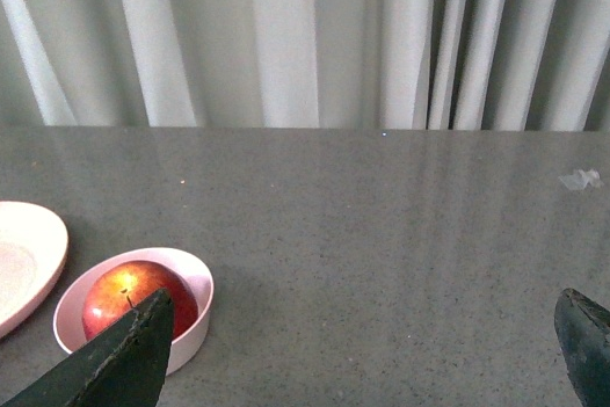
The straight-line distance between the gripper tips and the apple is 272 mm.
The camera is separated from the bowl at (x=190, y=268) by 415 mm.
For alignment with the bowl, the direction of travel is left.
